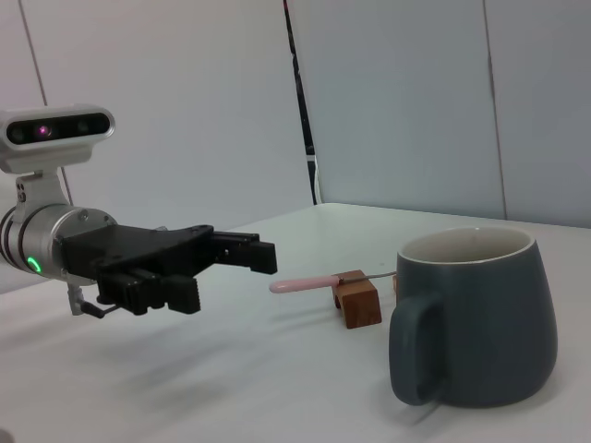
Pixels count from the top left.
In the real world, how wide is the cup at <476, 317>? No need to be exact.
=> approx. 10 cm
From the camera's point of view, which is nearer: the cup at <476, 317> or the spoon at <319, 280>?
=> the cup
